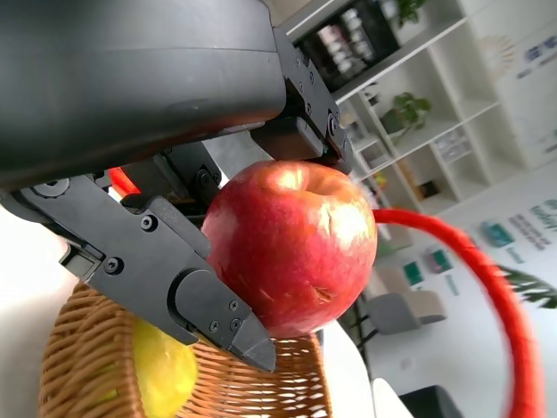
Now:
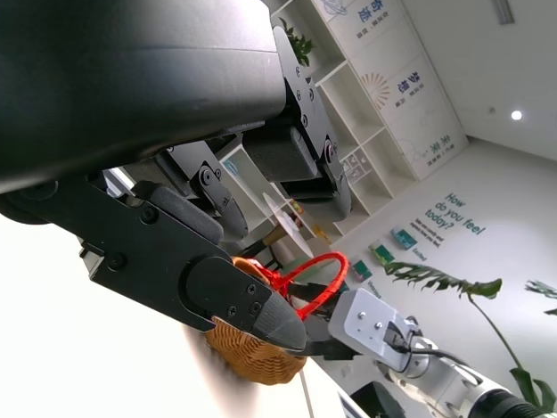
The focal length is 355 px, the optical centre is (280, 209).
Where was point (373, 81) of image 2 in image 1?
[496, 45]
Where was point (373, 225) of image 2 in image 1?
[462, 212]
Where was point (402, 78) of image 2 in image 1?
[534, 43]
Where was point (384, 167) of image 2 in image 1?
[488, 149]
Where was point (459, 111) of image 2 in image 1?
out of view
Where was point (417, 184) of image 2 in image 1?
[525, 173]
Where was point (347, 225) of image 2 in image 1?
[431, 209]
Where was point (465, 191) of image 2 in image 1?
out of view
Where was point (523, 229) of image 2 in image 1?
out of view
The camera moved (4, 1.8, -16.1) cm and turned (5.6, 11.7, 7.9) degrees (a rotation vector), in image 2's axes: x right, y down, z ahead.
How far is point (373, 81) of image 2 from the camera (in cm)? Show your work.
Match in image 1: (496, 45)
Lens distortion: small
Corrected for the turn = (496, 45) rotated by (-5.6, -11.7, -7.9) degrees = (382, 78)
Shift in x = 382 - 373 = 9 px, too small to triangulate
Depth ~ 332.7 cm
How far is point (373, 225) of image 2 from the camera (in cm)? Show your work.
Match in image 1: (462, 212)
Lens distortion: small
Corrected for the turn = (462, 212) rotated by (-5.6, -11.7, -7.9) degrees = (380, 227)
Shift in x = 380 - 373 = 7 px, too small to triangulate
Depth ~ 382.5 cm
